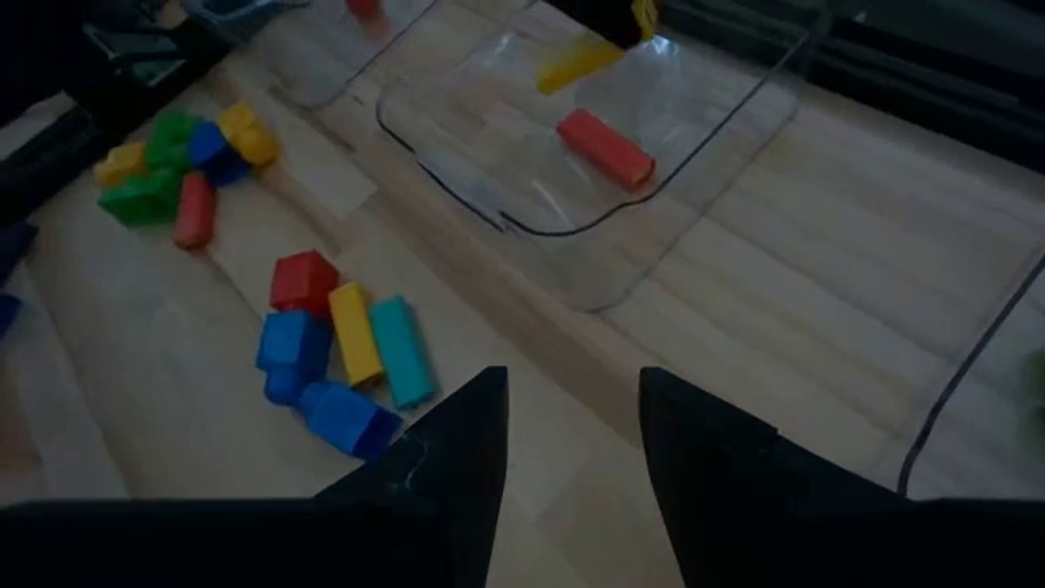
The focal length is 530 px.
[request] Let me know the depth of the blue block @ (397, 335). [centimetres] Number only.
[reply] 34.2
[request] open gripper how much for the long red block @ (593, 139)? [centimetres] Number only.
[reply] 2.8
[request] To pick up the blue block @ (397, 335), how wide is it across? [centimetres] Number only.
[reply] 2.9
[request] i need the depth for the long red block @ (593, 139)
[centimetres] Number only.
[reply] 36.8
